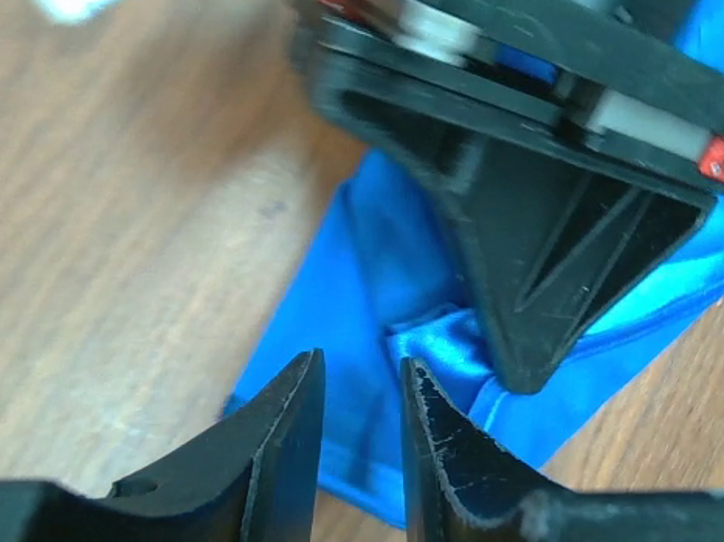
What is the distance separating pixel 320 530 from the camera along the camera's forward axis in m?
0.191

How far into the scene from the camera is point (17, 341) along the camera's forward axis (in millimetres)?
185

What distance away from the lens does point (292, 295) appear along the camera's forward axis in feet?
0.633

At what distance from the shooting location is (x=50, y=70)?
18.9 centimetres

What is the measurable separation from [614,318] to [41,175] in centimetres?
18.7

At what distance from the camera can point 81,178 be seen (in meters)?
0.189

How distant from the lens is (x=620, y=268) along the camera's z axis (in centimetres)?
15.9

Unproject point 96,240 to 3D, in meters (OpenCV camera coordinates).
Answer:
(-0.081, -0.009, 0.188)

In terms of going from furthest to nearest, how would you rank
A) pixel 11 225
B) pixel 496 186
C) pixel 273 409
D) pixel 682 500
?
pixel 11 225
pixel 496 186
pixel 273 409
pixel 682 500

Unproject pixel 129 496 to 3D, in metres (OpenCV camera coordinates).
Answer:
(-0.025, 0.025, 0.067)

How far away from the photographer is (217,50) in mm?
195

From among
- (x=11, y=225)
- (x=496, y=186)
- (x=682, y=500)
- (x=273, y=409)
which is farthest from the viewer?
(x=11, y=225)

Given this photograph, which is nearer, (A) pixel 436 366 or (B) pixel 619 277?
(B) pixel 619 277

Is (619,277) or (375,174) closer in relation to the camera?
(619,277)

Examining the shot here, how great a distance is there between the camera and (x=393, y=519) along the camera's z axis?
0.189 metres

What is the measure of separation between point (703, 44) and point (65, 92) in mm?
210

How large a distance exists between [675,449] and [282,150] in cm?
16.9

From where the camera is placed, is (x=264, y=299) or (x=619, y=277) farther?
(x=264, y=299)

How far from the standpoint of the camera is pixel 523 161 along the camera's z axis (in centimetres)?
13.8

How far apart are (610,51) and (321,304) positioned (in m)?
0.117

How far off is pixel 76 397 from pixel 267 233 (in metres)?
0.076

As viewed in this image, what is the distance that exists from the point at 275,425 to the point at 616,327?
0.139 metres

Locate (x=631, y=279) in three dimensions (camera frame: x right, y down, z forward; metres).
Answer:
(0.072, 0.002, 0.156)
